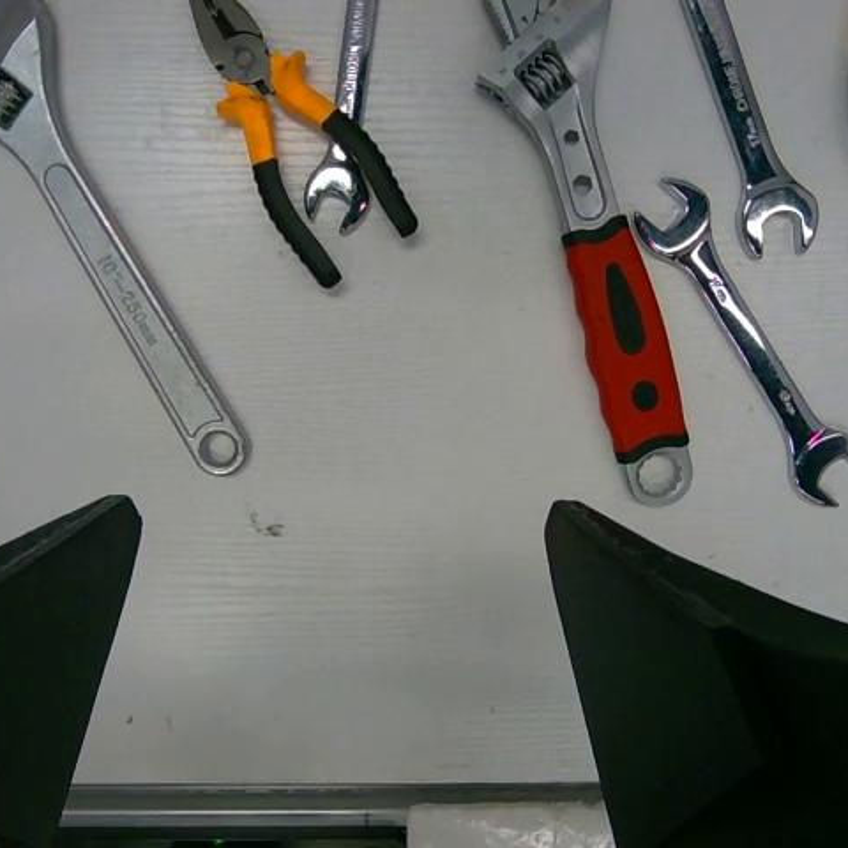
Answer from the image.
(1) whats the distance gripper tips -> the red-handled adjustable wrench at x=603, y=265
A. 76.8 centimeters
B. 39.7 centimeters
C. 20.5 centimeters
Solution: C.
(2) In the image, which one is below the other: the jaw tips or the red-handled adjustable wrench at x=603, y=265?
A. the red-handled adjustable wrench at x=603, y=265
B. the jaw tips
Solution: B.
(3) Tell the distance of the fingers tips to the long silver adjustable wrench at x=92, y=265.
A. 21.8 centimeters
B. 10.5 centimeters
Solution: A.
